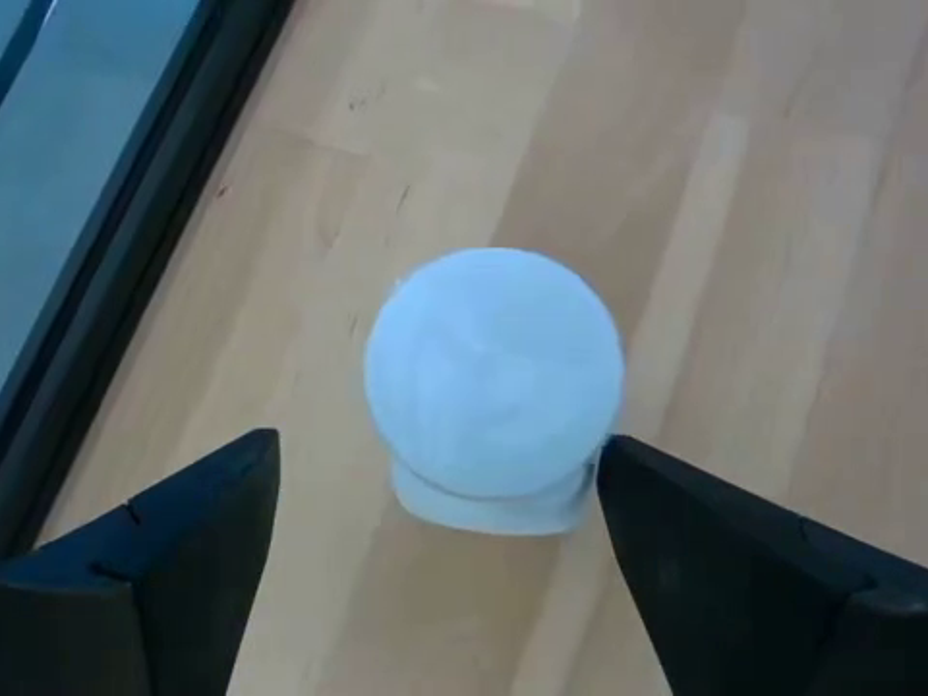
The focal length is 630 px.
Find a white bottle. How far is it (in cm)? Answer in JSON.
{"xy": [495, 387], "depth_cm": 9.4}
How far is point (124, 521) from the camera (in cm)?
7.1
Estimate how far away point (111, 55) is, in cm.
132.9
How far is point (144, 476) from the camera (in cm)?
19.4
